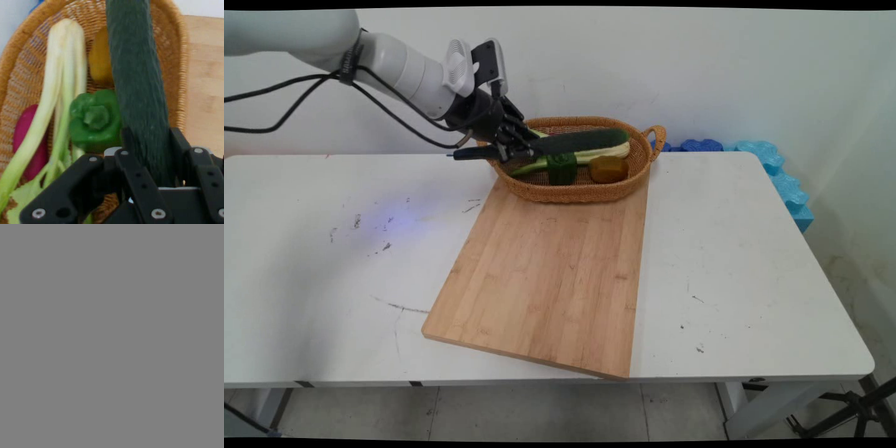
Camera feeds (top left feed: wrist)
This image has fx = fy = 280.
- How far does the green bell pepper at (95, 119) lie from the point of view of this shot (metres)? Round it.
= 0.31
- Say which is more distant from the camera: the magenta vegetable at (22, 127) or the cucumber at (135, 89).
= magenta vegetable
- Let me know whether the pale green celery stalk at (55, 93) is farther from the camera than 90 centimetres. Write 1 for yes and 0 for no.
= 0
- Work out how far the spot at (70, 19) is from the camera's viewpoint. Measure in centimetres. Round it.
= 43
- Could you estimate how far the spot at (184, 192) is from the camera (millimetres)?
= 118
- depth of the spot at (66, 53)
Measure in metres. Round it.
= 0.41
